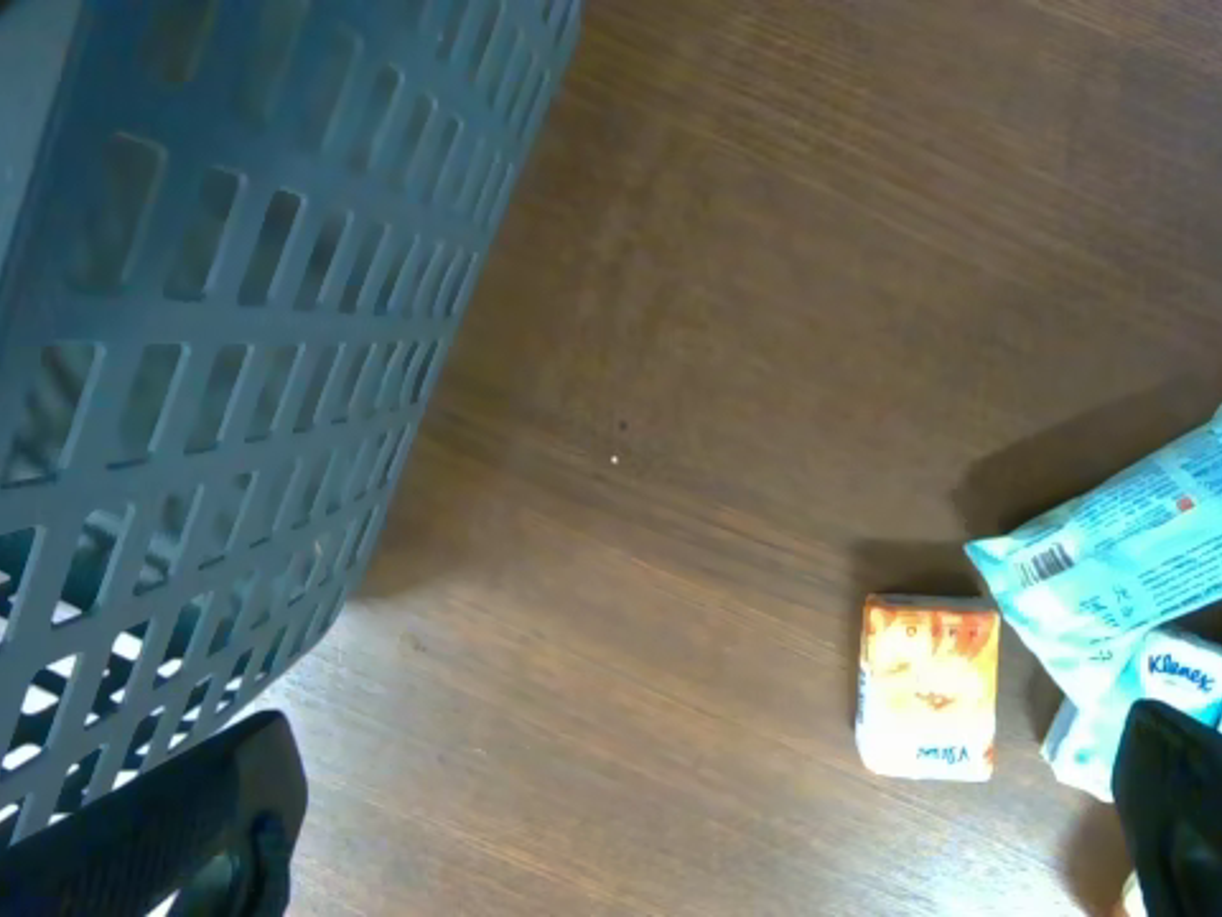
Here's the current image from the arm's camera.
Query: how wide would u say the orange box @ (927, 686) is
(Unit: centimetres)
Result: 5.8cm
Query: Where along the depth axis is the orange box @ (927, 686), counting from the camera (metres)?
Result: 0.345m
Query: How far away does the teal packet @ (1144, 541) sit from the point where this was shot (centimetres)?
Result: 32.1cm
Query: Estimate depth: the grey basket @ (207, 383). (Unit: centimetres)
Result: 19.6cm
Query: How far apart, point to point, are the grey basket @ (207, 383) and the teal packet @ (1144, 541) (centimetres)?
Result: 31.9cm
